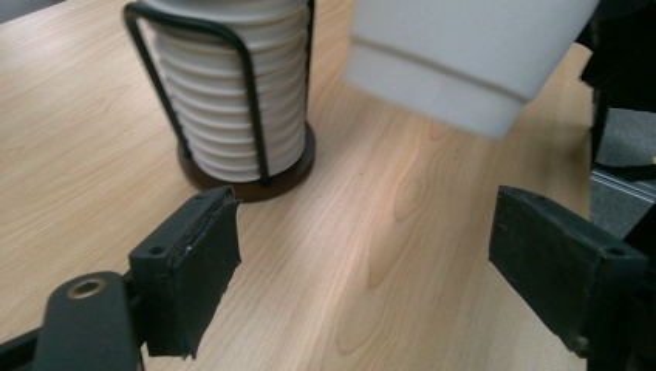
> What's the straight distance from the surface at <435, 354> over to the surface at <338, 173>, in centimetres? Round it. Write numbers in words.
Fourteen centimetres
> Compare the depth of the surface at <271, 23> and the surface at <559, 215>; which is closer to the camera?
The surface at <559, 215>
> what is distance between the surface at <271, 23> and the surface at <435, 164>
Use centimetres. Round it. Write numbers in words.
Eighteen centimetres
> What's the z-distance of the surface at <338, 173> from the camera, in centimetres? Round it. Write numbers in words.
Twenty-seven centimetres
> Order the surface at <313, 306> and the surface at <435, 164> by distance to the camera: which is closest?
The surface at <313, 306>
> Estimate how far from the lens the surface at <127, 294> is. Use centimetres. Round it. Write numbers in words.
Six centimetres
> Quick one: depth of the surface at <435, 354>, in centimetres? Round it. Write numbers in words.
Nineteen centimetres
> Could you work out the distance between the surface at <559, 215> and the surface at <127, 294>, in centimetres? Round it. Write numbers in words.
Nine centimetres
